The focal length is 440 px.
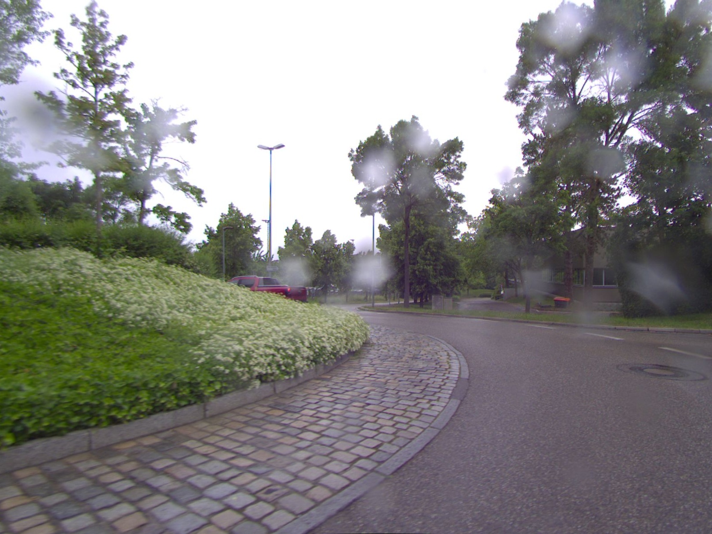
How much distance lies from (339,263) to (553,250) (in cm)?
3782

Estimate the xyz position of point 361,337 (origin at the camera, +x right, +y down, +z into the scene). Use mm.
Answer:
(123, 1332, 8659)

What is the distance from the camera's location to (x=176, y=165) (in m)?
13.8

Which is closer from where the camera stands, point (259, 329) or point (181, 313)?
point (259, 329)

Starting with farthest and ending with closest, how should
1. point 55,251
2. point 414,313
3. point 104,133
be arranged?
point 414,313 > point 104,133 > point 55,251

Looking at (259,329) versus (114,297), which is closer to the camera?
(259,329)

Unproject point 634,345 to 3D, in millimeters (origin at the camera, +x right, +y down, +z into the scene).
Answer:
(6014, 1621, 9055)

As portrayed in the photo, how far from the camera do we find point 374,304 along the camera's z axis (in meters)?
24.5

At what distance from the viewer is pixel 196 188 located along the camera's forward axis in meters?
14.1

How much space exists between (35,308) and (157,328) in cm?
133

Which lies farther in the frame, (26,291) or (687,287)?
(687,287)

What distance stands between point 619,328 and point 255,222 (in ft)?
106

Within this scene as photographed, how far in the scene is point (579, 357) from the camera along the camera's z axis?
7.57 meters

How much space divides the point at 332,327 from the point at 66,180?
107 ft

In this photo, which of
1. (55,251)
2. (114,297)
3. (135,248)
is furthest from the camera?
(135,248)

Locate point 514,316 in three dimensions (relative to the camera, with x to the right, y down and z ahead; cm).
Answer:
(623, 187, 1684)

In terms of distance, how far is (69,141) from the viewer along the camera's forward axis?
304 inches

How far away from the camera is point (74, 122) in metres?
8.06

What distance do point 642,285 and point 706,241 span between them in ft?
13.9

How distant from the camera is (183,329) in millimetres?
5675

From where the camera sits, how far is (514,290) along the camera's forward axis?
6503 cm

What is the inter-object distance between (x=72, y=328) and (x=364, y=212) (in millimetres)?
21510

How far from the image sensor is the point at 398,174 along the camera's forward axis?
21893 mm
